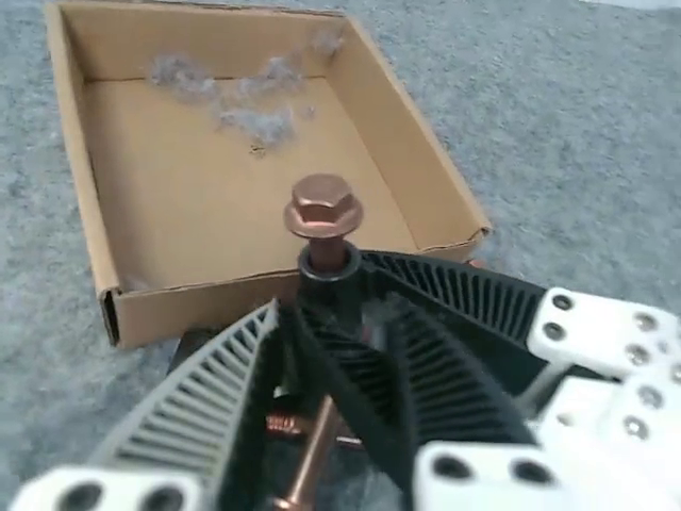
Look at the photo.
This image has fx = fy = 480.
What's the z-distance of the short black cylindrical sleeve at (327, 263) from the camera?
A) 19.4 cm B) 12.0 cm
B
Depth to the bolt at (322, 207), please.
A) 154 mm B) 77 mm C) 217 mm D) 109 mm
D
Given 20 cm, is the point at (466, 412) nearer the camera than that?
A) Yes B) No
A
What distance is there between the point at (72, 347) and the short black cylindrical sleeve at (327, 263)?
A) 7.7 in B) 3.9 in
B
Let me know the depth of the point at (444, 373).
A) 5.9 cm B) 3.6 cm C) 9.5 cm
C
